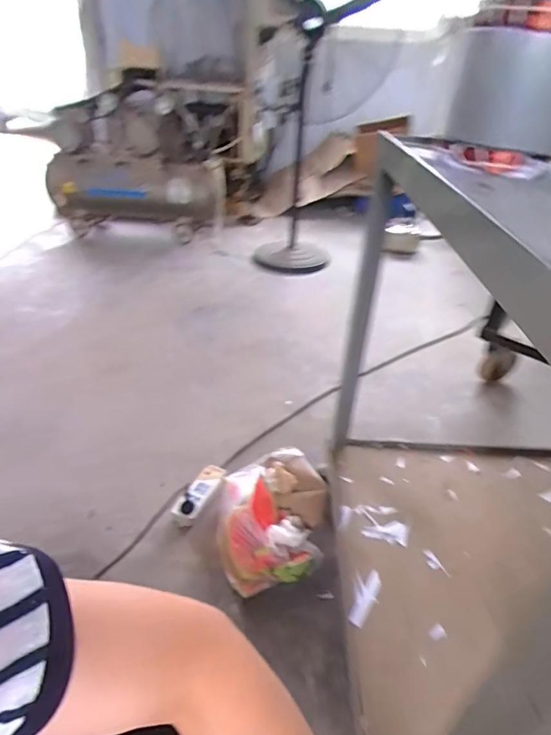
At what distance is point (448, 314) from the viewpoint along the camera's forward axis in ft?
7.015

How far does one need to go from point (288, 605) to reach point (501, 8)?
99.9 centimetres

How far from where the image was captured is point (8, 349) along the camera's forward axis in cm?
169.0

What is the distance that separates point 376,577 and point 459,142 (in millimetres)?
668

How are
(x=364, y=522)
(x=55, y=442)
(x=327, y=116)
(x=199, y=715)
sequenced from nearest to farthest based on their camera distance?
(x=199, y=715)
(x=364, y=522)
(x=55, y=442)
(x=327, y=116)

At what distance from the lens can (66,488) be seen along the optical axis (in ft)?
4.009

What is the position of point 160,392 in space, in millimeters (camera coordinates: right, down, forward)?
(-379, 82, 1488)

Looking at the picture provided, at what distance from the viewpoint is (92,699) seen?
24.1cm

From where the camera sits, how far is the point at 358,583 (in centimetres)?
74.7

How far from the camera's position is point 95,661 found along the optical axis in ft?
0.791

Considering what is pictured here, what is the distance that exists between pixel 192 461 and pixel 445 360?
107.8 centimetres

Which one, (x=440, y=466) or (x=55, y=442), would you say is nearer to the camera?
(x=440, y=466)

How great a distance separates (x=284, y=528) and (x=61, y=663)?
771 mm

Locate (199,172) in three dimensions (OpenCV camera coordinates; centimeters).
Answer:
(-43.6, -112.1, 259.5)

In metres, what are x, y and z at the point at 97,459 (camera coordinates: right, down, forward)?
(-0.507, 0.263, 1.283)

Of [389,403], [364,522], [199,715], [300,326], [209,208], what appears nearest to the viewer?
[199,715]

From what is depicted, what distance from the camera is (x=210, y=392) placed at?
149.0cm

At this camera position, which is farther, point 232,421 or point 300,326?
point 300,326

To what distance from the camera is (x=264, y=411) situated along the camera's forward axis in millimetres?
1437

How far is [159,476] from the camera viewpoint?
1.213 metres

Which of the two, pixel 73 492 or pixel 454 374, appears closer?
pixel 73 492

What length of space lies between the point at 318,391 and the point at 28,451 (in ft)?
3.061

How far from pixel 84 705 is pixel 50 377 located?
1.460 meters
